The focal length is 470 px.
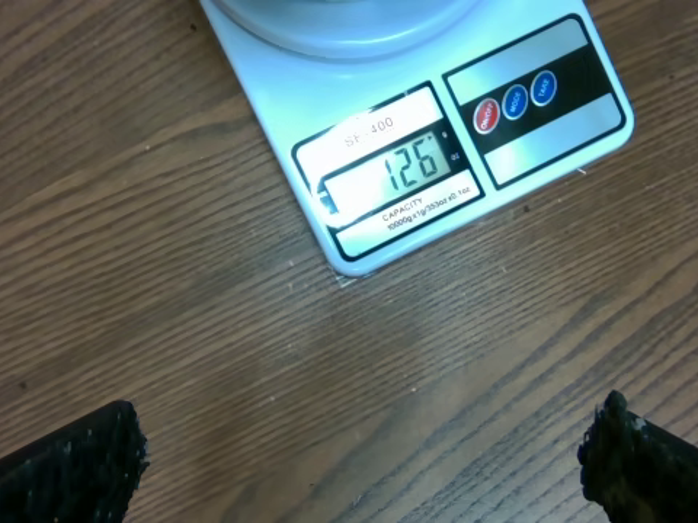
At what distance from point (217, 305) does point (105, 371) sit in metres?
0.058

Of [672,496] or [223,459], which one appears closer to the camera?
[672,496]

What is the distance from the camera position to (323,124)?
0.668 ft

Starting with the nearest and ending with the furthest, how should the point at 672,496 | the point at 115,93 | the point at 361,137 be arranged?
1. the point at 672,496
2. the point at 361,137
3. the point at 115,93

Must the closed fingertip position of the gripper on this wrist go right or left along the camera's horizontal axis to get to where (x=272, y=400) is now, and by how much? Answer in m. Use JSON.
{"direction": "left", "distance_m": 0.038}

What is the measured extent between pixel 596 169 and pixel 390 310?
11.9 cm

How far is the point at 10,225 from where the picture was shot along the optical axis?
0.225 meters

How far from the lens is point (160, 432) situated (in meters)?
0.214

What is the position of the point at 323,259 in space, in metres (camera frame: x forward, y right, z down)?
(0.218, -0.011, -0.001)

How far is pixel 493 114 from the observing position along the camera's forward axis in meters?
0.203

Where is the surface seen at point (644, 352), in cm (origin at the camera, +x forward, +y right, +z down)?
(21.0, 13.7, 4.2)

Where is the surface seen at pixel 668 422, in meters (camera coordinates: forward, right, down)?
(0.206, 0.146, 0.074)

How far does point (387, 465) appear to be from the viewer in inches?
8.23

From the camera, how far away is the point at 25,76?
0.231 meters

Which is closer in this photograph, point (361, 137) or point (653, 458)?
point (653, 458)

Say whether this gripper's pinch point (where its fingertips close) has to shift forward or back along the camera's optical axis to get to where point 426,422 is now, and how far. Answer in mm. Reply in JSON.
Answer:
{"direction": "forward", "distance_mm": 115}

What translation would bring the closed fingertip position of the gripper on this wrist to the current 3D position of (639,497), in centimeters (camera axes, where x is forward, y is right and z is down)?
(-1.6, 4.7, 0.8)

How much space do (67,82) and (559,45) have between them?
0.228m

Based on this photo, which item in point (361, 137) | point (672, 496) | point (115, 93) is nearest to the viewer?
point (672, 496)

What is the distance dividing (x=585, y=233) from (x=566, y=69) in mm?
74

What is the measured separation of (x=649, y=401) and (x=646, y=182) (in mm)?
103

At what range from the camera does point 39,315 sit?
220mm

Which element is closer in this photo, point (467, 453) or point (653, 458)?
point (653, 458)

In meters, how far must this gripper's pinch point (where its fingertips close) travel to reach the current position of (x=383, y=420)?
0.122

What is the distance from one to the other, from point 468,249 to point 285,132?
3.82 inches

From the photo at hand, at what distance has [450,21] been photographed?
19.5 centimetres

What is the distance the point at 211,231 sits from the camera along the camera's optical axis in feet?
0.726
